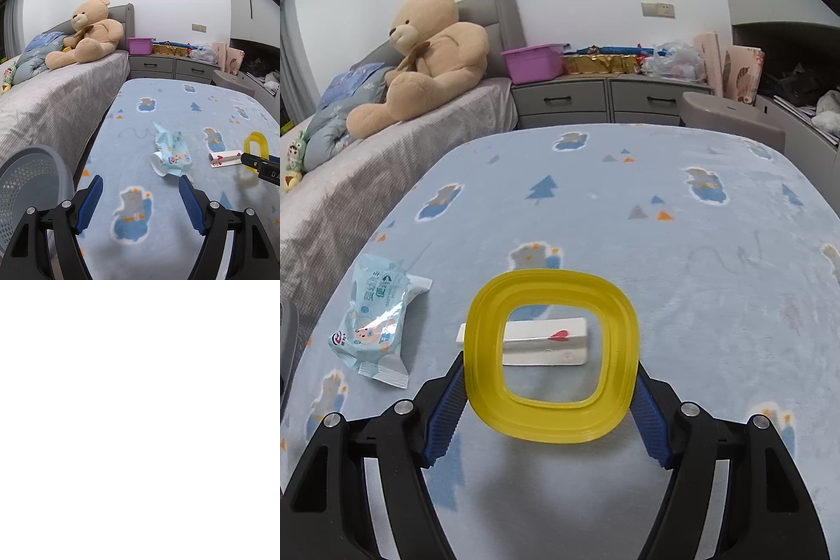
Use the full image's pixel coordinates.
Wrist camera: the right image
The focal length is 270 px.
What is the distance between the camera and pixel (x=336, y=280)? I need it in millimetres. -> Looks like 454 millimetres.
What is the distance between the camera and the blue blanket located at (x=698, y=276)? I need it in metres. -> The blue blanket located at (x=698, y=276) sits about 0.191 metres away.
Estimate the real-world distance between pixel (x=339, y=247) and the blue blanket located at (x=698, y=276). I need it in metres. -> Around 0.677 metres, point to point.
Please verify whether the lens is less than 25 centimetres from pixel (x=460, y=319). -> yes
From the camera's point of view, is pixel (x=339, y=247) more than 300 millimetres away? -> yes
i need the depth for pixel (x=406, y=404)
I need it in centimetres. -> It's 6.6 centimetres away.
